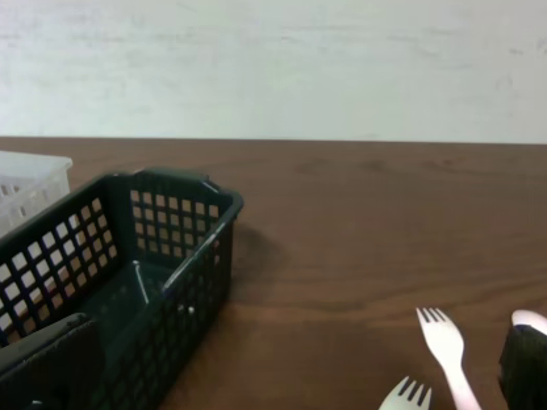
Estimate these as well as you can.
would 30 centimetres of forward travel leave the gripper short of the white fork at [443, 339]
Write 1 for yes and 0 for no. 0
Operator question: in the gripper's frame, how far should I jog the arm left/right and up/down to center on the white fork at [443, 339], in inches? right: 4.1 inches, down: 5.8 inches
